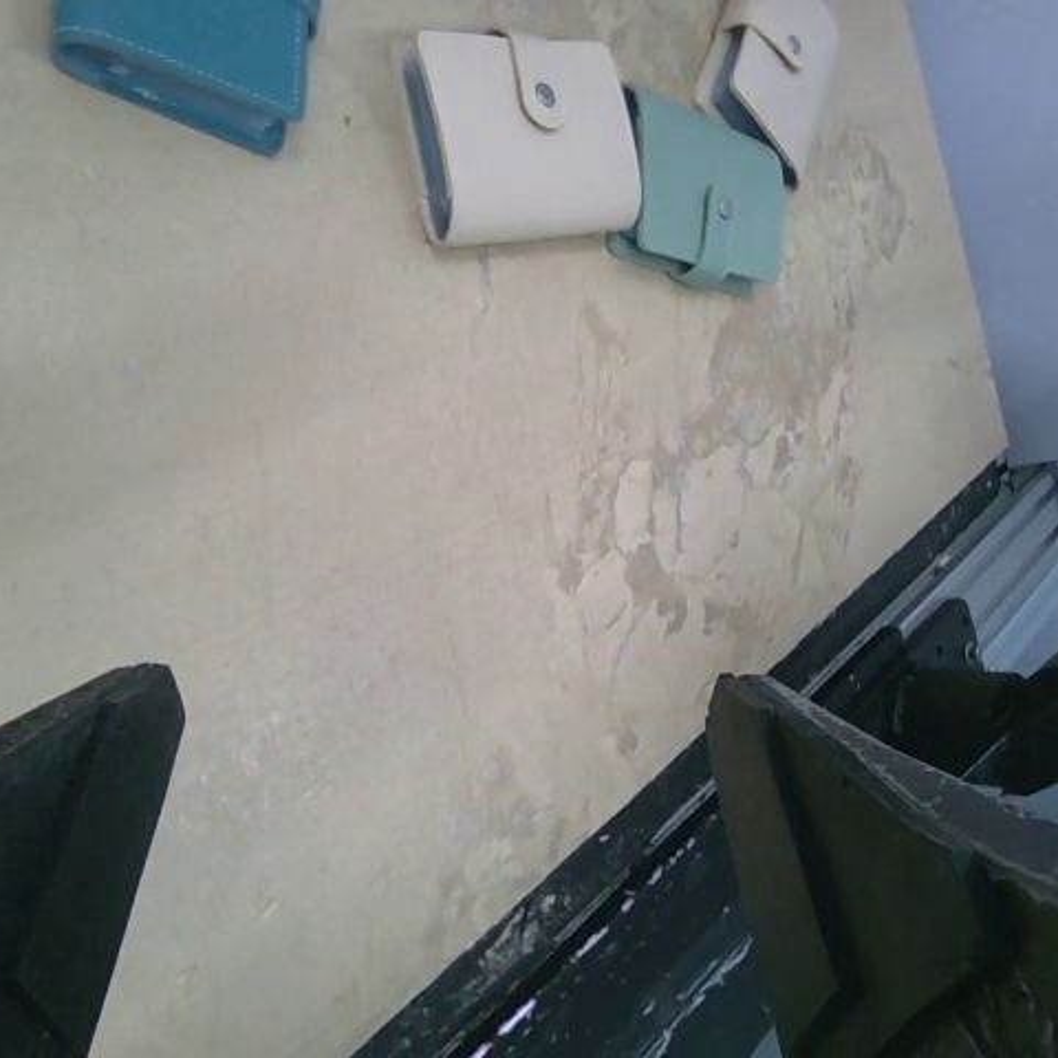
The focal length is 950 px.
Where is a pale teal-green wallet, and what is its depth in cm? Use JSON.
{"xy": [706, 236], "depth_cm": 43.6}
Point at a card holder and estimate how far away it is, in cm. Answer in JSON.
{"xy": [512, 93], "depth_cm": 35.8}
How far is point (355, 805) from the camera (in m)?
0.330
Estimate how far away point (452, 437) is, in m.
0.364
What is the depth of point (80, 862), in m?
0.112
